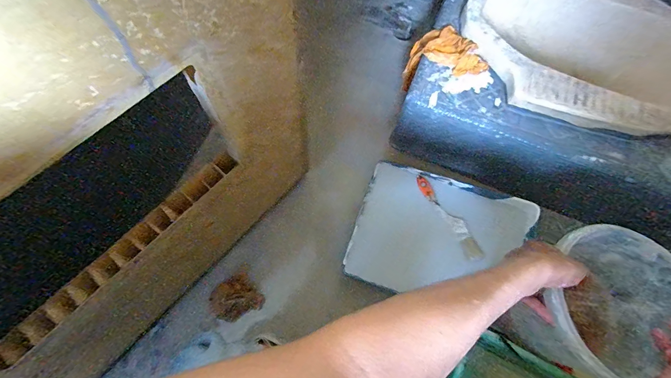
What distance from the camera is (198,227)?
0.487 meters

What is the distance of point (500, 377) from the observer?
1.929 feet

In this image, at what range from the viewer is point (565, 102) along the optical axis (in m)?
0.566

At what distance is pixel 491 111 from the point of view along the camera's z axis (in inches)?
24.03

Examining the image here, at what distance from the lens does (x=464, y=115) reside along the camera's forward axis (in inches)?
24.29

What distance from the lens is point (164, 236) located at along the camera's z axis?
426mm

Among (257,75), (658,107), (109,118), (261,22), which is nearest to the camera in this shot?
(109,118)

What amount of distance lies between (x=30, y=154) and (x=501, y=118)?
67.1 cm

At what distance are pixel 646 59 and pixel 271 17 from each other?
85.2 centimetres

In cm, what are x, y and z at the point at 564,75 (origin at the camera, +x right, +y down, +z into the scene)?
(43.3, -21.4, 58.6)

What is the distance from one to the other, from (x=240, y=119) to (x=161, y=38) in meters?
0.159

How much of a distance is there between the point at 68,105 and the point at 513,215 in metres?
0.750

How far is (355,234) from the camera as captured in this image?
673 mm

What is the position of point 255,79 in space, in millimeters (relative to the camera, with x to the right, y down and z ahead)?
(-92, -125, 355)

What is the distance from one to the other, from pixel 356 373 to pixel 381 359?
0.021 m

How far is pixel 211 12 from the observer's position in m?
0.252

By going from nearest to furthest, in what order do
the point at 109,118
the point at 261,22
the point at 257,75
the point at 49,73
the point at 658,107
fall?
the point at 49,73
the point at 109,118
the point at 261,22
the point at 257,75
the point at 658,107

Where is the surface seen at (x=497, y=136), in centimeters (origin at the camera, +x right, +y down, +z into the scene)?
(32.5, -10.6, 62.0)

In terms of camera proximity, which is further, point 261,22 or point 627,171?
point 627,171

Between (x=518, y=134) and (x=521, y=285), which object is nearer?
(x=521, y=285)

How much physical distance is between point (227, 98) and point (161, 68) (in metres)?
0.093

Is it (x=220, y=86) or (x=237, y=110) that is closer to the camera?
(x=220, y=86)

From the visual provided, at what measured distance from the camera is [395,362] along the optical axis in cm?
20.8
